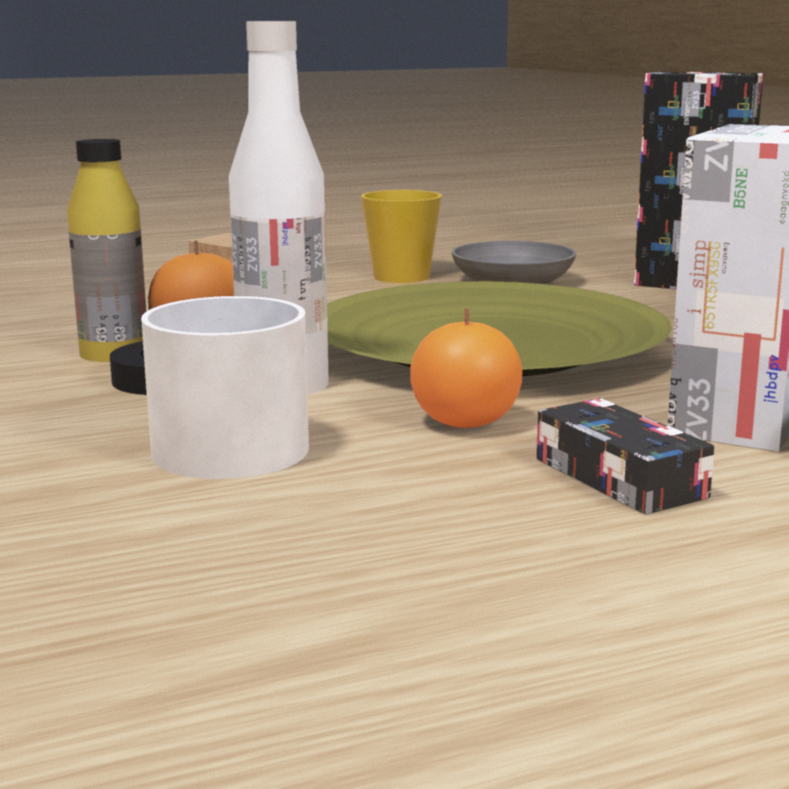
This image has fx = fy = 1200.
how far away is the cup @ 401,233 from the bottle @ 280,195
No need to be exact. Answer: Approx. 36cm
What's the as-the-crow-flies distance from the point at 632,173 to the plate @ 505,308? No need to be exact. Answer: Approx. 96cm
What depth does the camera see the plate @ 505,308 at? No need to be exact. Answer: Approx. 97cm
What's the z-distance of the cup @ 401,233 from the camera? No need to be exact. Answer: Approx. 108cm
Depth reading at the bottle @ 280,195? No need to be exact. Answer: Approx. 73cm
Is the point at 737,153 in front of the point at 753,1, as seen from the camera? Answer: Yes
